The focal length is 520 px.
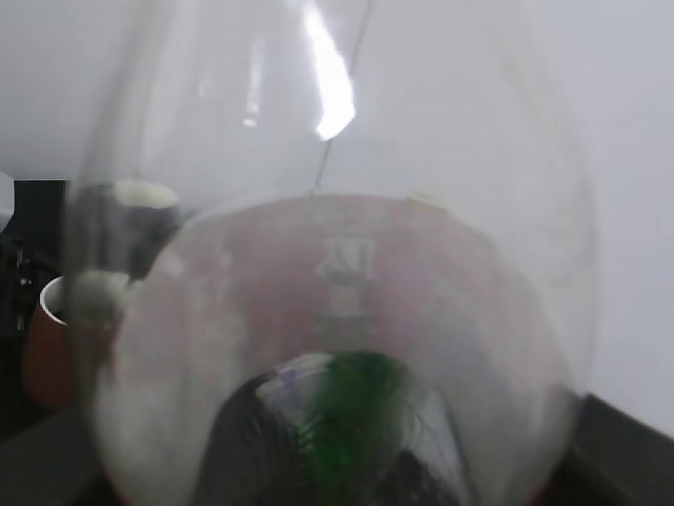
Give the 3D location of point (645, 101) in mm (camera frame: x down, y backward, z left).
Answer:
(-97, -385, -226)

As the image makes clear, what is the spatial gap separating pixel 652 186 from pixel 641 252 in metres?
0.053

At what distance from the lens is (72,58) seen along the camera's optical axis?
0.494 m

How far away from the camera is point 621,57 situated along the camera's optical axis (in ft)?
1.263

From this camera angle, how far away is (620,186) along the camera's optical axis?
404 millimetres

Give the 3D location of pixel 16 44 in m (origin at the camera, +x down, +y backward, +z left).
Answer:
(-0.182, -0.501, 0.311)

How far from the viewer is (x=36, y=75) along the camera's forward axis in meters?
0.507

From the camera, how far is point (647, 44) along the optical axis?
1.237 feet

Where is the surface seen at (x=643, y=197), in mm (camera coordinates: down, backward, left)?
(-28, -400, -234)

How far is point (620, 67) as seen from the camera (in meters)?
0.386

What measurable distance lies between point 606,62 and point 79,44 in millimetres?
457

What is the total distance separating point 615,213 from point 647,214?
21 millimetres

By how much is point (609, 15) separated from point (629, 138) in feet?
0.301

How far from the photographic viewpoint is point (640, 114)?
1.272ft

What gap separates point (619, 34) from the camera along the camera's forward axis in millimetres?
383

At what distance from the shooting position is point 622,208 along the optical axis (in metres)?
0.407
